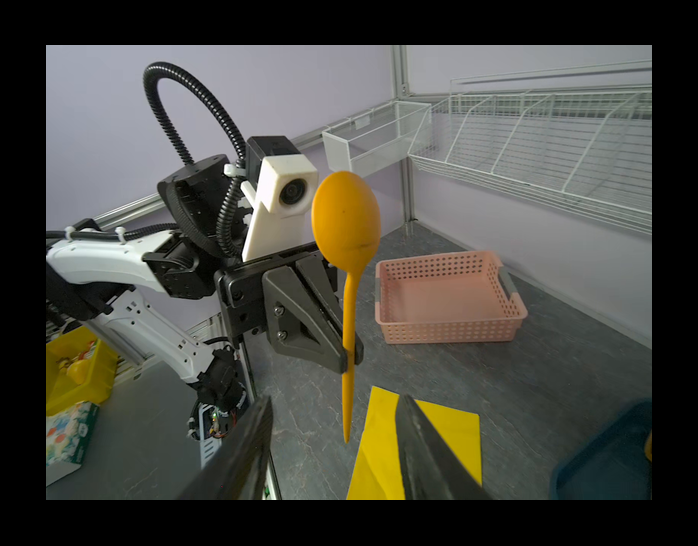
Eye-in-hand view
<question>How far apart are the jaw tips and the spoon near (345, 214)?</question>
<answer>0.075 metres.</answer>
